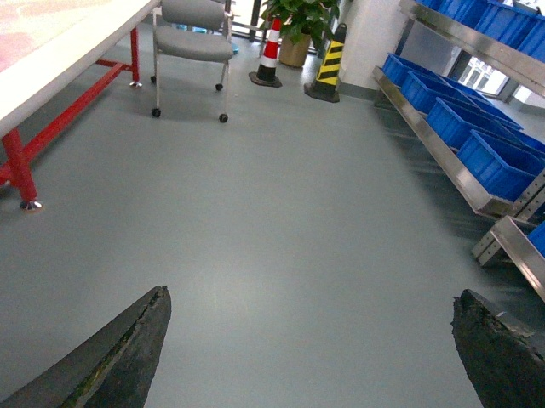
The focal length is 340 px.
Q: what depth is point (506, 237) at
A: 150.7cm.
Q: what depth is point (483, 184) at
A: 170.7cm.
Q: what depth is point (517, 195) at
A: 171.0cm.
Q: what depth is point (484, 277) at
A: 177.2cm.
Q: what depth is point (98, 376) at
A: 6.8cm.
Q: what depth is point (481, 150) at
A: 177.6cm.
